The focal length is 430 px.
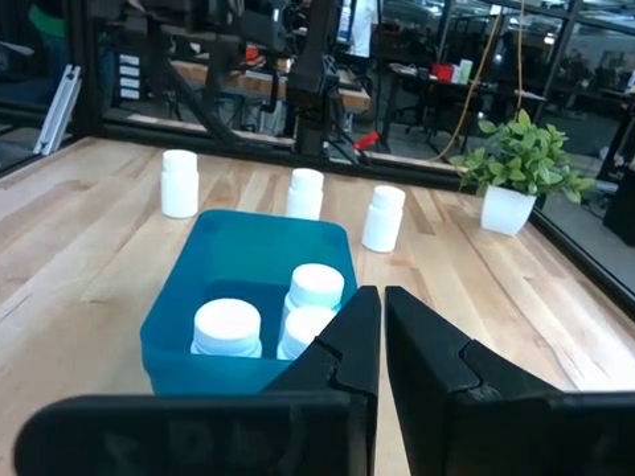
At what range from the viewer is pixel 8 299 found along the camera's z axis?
13.34 inches

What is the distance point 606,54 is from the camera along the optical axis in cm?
340.9

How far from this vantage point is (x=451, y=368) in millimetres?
64

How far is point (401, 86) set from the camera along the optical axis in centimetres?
361.7

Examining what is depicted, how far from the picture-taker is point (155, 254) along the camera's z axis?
0.424 meters

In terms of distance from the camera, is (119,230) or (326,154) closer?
(119,230)

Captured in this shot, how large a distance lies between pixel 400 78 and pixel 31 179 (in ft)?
11.399

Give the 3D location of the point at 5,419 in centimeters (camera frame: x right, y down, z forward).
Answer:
(-17.3, 10.2, 25.2)

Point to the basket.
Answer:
(259, 317)

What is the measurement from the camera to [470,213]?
0.653m

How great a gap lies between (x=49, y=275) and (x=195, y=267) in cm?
13.2

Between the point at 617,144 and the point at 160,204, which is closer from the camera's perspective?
the point at 160,204

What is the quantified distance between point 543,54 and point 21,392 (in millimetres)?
4344

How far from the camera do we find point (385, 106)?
370.8 cm

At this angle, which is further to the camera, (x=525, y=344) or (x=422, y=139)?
(x=422, y=139)

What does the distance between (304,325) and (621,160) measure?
4104mm

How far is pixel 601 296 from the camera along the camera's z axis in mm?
470

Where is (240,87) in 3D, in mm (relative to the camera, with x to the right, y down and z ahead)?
(-274, -539, 1566)
